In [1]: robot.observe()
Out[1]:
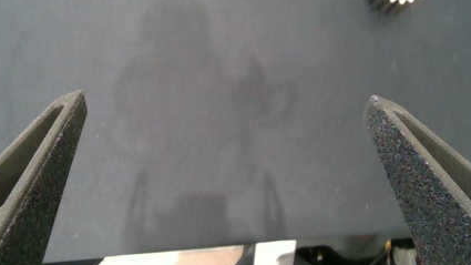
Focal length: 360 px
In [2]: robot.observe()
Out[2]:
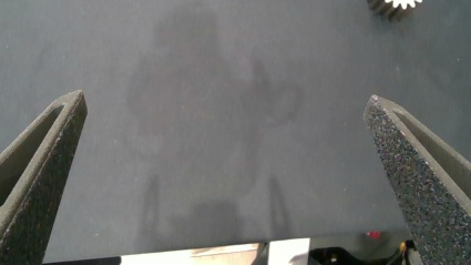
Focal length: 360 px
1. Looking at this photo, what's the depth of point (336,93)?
34.7 cm
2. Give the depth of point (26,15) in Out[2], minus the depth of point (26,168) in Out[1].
25.4 cm
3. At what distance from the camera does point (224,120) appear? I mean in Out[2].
33.7 cm
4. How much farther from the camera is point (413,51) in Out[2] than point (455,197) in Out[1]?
27.1 cm
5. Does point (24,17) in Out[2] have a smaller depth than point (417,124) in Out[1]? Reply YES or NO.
NO
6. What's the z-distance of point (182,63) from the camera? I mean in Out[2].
34.1 cm
